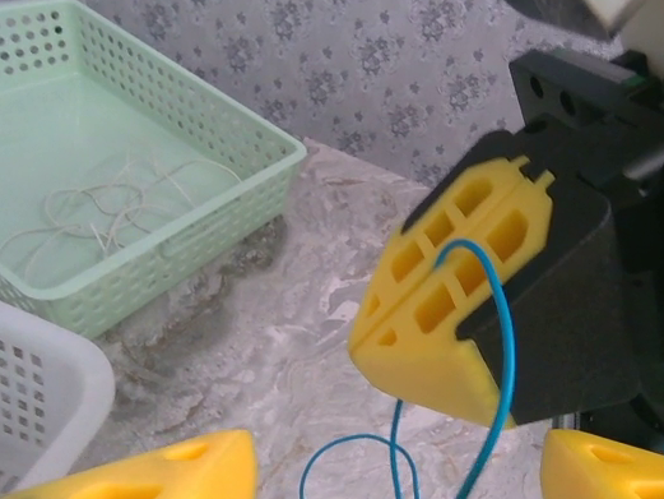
The white basket near (46, 389) lies to the gripper's left.
